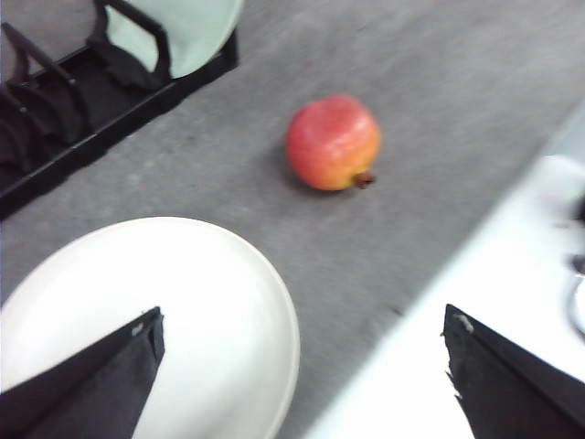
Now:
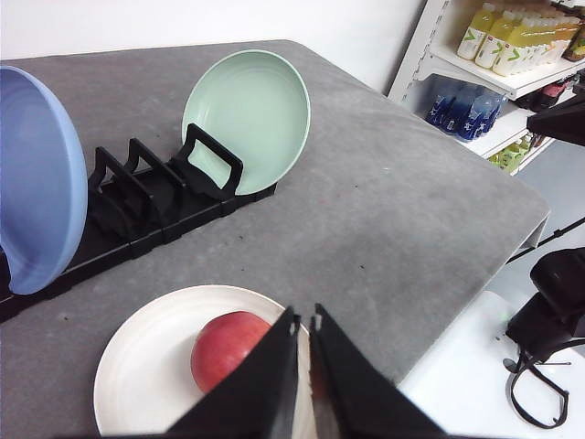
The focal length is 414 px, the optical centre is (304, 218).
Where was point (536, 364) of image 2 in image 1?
out of view
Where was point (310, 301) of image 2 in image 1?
[287, 215]
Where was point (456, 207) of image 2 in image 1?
[513, 33]
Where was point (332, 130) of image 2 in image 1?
out of view
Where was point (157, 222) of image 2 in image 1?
[62, 141]
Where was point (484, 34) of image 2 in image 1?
out of view
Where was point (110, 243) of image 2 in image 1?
[6, 180]
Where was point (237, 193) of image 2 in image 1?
[175, 75]
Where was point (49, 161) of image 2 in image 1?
out of view
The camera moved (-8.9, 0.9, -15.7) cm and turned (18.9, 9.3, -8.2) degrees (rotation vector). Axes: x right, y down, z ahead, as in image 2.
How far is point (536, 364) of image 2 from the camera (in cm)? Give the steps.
Same point in image 1: out of view, so can't triangulate
Depth ≈ 51.9 cm
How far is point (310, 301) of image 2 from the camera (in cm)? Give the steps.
Same point in image 1: (287, 215)
Lens distortion: small
Corrected for the turn = (287, 215) rotated by (-18.9, -9.3, 8.2) degrees = (206, 350)
Parallax in x = 206 − 310 = -104 px
Pixels from centre = 206 − 304 = -98 px
Depth = (focal length × move right − pixels from centre × move ahead) / parallax = (414 × (-8.9) − (-98) × (-15.7)) / (-104) = (-3684.6 − 1538.6) / (-104) = -5223.2 / (-104) = 50.2 cm
